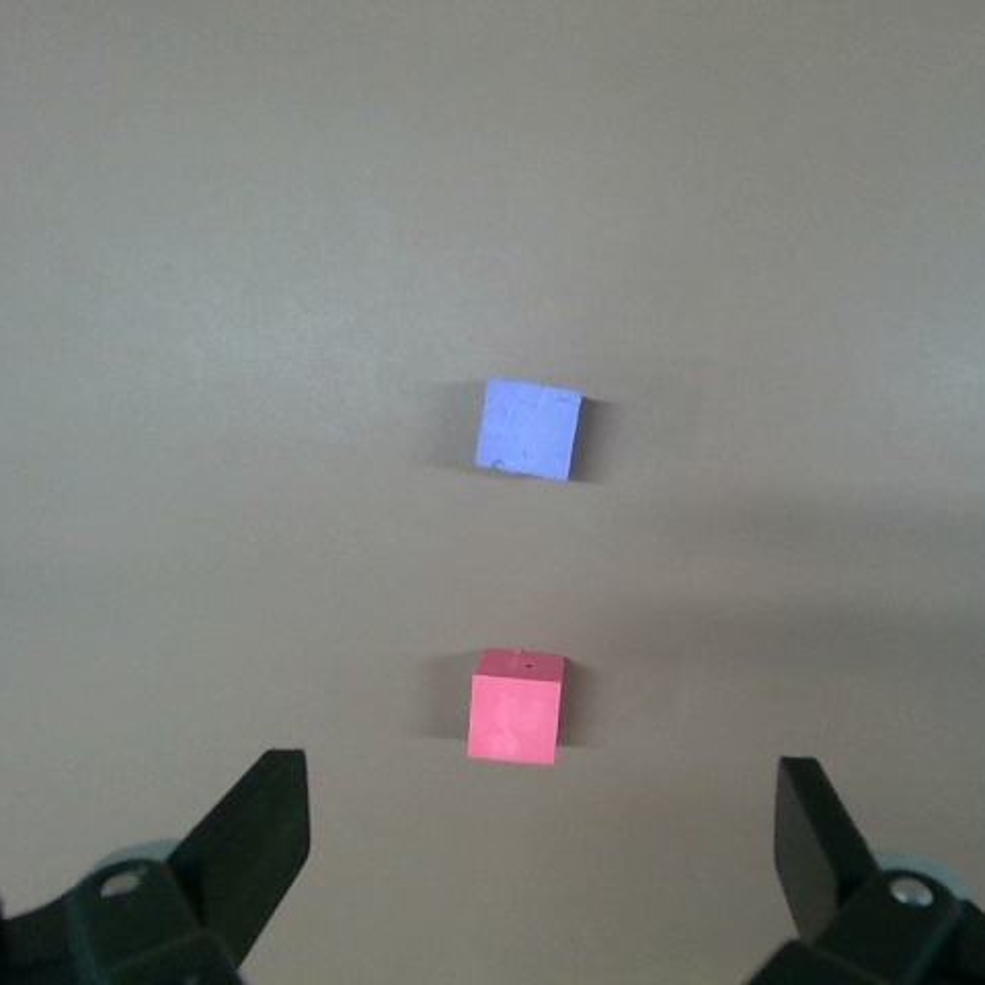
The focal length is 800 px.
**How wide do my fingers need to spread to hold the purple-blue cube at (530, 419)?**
2.4 in

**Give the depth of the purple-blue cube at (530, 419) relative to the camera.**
20.3 in

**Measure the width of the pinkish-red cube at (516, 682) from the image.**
2.3 in

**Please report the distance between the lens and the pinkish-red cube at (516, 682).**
21.0 in

